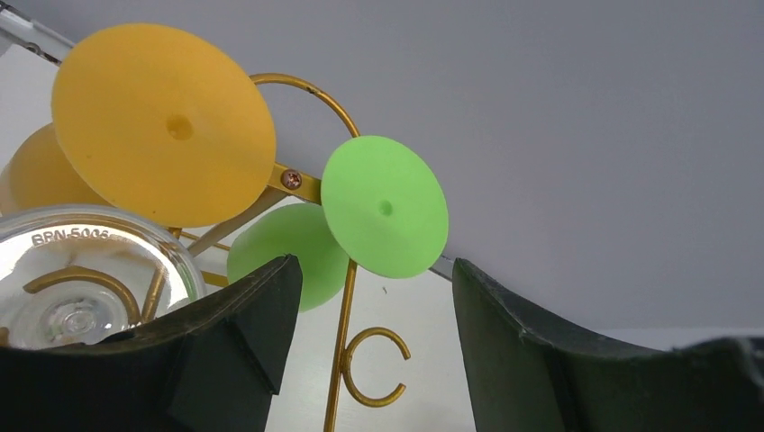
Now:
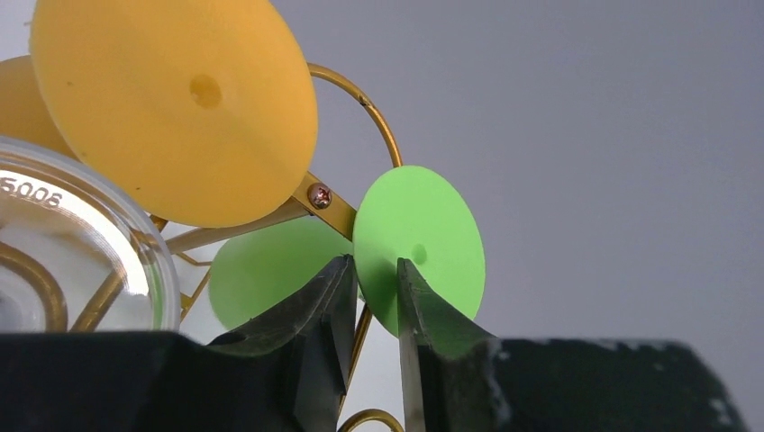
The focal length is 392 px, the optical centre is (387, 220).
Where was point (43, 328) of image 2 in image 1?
[125, 313]
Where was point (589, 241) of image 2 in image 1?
[578, 147]
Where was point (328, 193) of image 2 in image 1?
[297, 175]
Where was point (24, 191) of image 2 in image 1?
[85, 234]
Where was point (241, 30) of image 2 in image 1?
[192, 70]
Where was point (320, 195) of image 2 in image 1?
[291, 179]
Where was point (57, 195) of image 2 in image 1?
[105, 231]
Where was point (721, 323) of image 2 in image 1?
[723, 195]
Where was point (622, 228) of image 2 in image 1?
[605, 127]
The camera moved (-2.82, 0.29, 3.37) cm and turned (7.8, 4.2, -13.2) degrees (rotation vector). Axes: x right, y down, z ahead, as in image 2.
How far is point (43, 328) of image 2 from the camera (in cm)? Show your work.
Same point in image 1: (125, 313)
Lens distortion: small
Without the rotation = (125, 313) rotated by (-7.8, -4.2, 13.2) degrees = (49, 305)
Disparity in y = 305 − 328 = -23 px
Pixels from centre = 305 − 220 = 85 px
Depth = (focal length × move down − pixels from centre × move ahead) ÷ disparity = (392 × 0.29 − 85 × 3.37) ÷ (-23) = (113.68 − 286.45) ÷ (-23) = -172.77 ÷ (-23) = 7.5 cm
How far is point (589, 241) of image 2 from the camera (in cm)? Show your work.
Same point in image 1: (578, 147)
Lens distortion: small
Without the rotation = (578, 147) rotated by (-7.8, -4.2, 13.2) degrees = (547, 242)
Disparity in x = 547 − 589 = -42 px
Pixels from centre = 547 − 387 = 160 px
Depth = (focal length × move right − pixels from centre × move ahead) ÷ disparity = (392 × (-2.82) − 160 × 3.37) ÷ (-42) = (-1105.44 − 539.2) ÷ (-42) = -1644.64 ÷ (-42) = 39.2 cm
